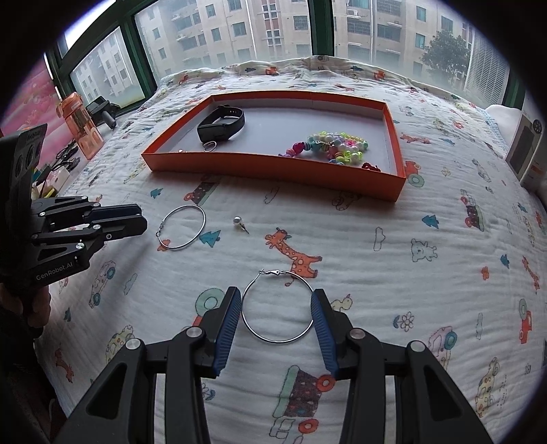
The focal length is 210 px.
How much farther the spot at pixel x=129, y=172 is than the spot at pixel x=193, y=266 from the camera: 10.5 cm.
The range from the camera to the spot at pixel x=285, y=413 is 9.0 cm.
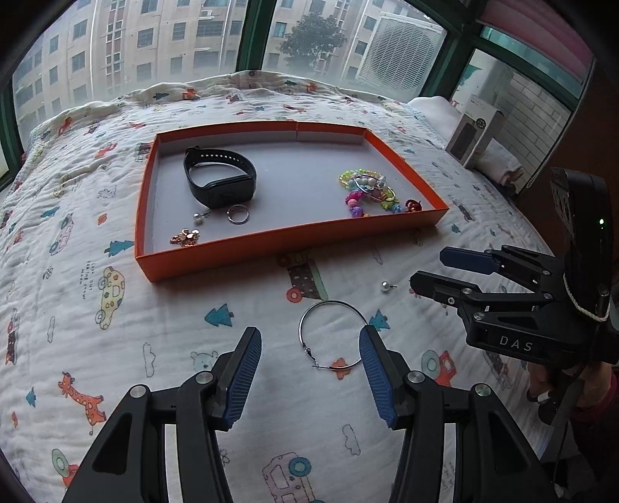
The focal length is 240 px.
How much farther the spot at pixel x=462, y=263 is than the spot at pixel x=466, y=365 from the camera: 3.0 cm.
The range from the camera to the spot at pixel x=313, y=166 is 26.3 cm.
